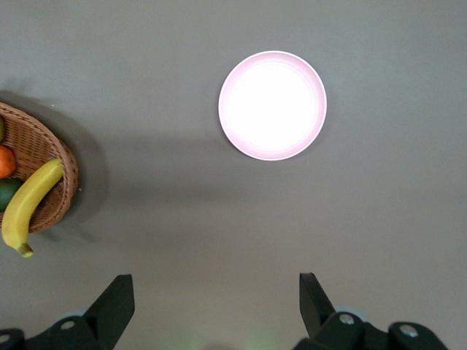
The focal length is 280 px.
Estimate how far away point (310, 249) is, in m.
0.60
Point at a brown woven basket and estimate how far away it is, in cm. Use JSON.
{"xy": [34, 146], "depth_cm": 57.2}
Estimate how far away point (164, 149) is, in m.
0.57
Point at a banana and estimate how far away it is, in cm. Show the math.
Location: (20, 209)
Edge pixels: (13, 248), (44, 164)
Span in pixels = sqrt((44 - 13)**2 + (248 - 164)**2) = 90 px
Real span ~ 16.4 cm
Depth = focal length * real span / span in pixels = 280 * 16.4 / 90 = 51.0 cm
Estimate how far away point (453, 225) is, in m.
0.57
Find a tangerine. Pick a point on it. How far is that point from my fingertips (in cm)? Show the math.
Where the fingertips would meet: at (216, 278), depth ~ 16.4 cm
Tangerine: at (7, 156), depth ~ 54.7 cm
Forward = object depth - fingertip depth = 54.7 - 16.4 = 38.3 cm
Right of the fingertips ~ -43.4 cm
Down from the fingertips ~ -9.8 cm
Straight-line distance = sqrt(forward**2 + right**2 + down**2) = sqrt(38.3**2 + (-43.4)**2 + (-9.8)**2) = 58.7 cm
